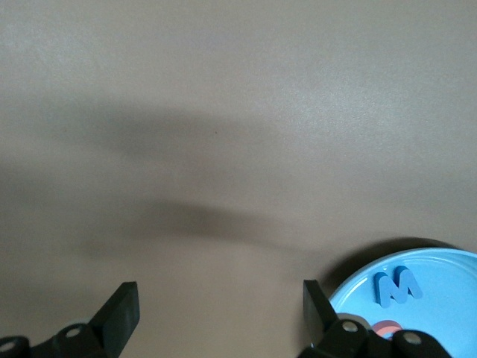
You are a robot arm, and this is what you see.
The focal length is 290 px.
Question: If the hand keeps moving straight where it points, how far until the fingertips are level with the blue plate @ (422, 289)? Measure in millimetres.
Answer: 88

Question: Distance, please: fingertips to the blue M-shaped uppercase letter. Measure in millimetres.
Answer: 170

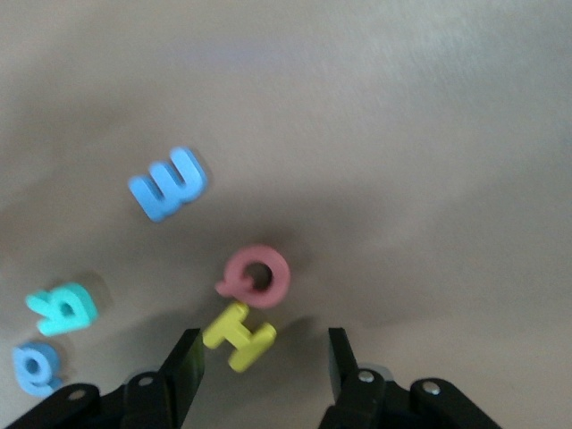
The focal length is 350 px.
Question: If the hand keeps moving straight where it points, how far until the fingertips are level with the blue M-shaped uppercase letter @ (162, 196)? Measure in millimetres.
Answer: 24

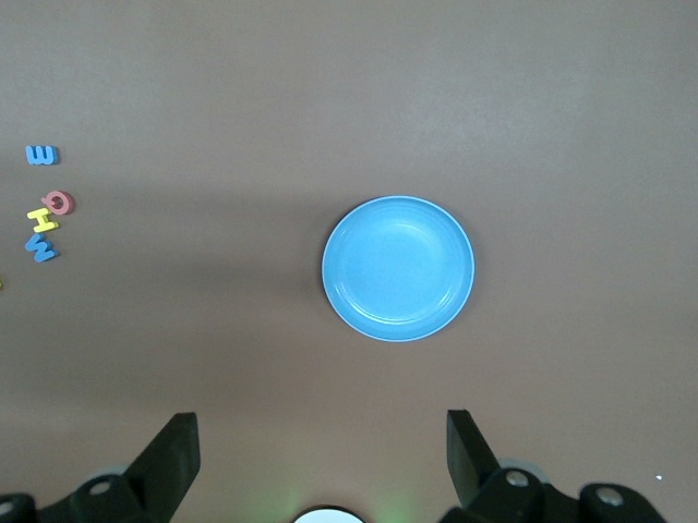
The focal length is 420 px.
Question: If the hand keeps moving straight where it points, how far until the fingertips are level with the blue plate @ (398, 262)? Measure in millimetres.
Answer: 404

